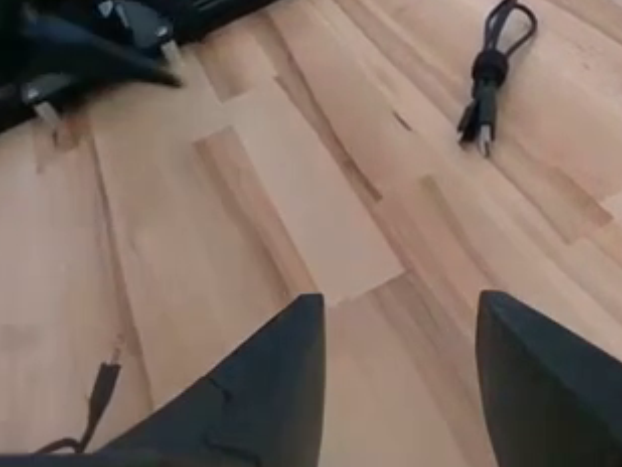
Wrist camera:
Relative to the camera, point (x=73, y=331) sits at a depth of 14.1 inches.
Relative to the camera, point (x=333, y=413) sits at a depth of 11.0 inches.
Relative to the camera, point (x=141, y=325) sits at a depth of 13.6 inches.
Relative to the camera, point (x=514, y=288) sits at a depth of 11.5 inches.
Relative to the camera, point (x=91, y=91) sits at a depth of 20.5 inches.
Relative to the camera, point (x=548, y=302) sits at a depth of 11.1 inches.
